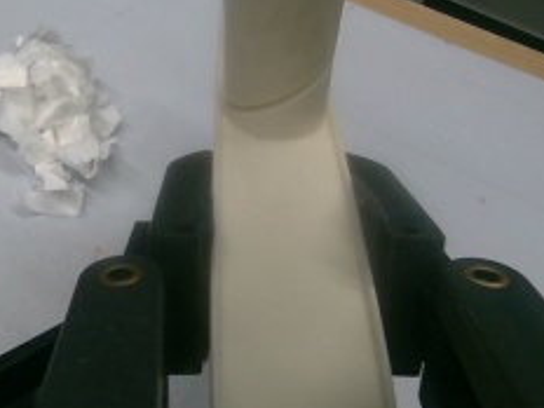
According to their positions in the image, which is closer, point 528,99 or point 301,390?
point 301,390

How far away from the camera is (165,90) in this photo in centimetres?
28.9

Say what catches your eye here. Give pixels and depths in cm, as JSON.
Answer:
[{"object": "brush", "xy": [287, 120], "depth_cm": 11.2}]

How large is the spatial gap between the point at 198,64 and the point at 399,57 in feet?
0.492

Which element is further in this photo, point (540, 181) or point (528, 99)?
point (528, 99)

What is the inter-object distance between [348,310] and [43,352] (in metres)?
0.045

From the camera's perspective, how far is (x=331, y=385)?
7.4cm

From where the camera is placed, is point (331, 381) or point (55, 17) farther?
point (55, 17)

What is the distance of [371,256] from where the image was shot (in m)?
0.089

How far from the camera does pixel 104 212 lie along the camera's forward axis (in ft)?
0.728

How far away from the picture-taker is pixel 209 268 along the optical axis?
84mm

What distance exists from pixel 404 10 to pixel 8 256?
0.408 meters

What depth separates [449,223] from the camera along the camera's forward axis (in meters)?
0.266

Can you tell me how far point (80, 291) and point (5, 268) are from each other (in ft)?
0.487

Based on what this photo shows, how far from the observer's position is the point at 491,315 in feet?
0.219

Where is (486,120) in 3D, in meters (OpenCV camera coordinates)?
(0.137, -0.054, 0.337)

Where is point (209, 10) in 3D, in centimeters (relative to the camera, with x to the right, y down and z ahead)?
(-4.5, -14.1, 36.2)

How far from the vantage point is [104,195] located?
228mm
